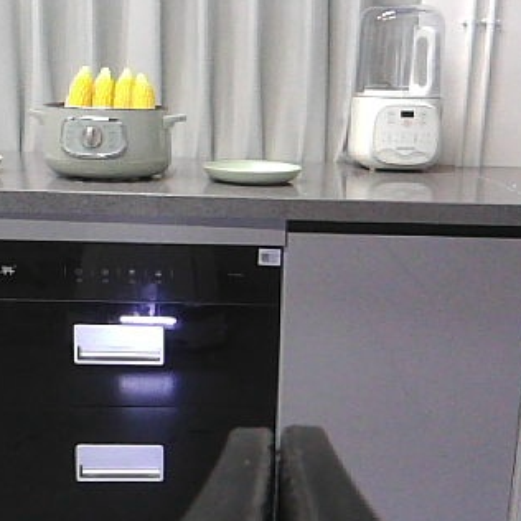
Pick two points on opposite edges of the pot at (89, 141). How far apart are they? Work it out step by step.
Physical size ≈ 23.2 cm
Opposite edges: (43, 139), (169, 145)
Size in pixels = √((169 - 43)² + (145 - 139)²) = 126 px
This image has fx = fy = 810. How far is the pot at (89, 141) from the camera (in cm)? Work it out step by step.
Depth = focal length × physical size / size in pixels = 810 × 23.2 / 126 = 149.1 cm
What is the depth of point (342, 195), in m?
1.481
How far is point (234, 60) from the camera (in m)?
1.982
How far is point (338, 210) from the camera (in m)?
1.431
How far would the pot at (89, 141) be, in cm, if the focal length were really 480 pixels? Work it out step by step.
Depth = focal length × physical size / size in pixels = 480 × 23.2 / 126 = 88.4 cm
